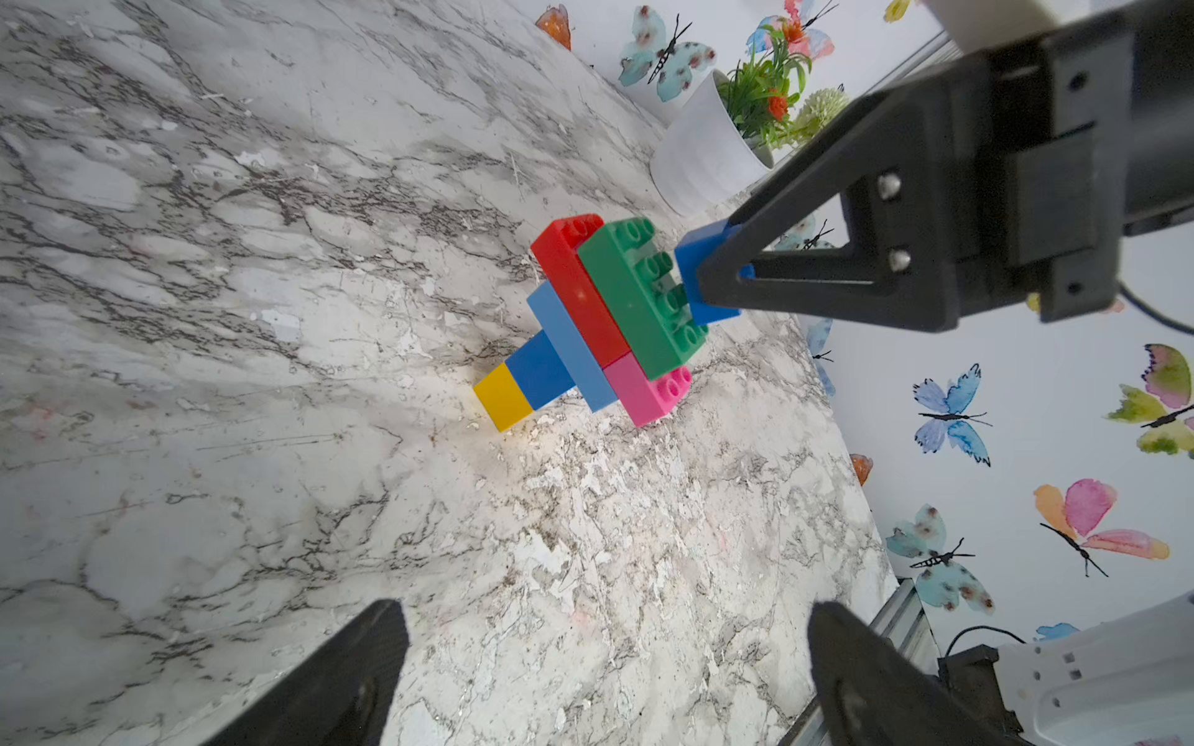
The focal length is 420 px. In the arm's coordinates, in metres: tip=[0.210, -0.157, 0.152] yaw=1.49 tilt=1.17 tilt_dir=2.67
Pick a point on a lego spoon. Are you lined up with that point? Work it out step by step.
Lego spoon: pixel (601, 323)
Where the gripper would land if it went straight down: (388, 635)
Offset right in the picture ≈ 0.019 m
Offset up in the picture ≈ 0.102 m
Picture right, in the arm's axes = (cos(yaw), sin(yaw)) = (cos(1.49), sin(1.49)) = (0.081, 0.997)
Picture up, in the arm's axes = (-sin(yaw), cos(yaw)) = (-0.997, 0.081)
Move = offset right × picture right + offset up × picture up = 0.019 × (0.081, 0.997) + 0.102 × (-0.997, 0.081) = (-0.100, 0.027) m
New position = tip + move = (0.210, -0.157) + (-0.100, 0.027) = (0.110, -0.130) m
Length of the move = √((-0.100)² + 0.027²) = 0.104 m
Lined up (within 0.02 m)? 0.104 ≥ 0.02, so no
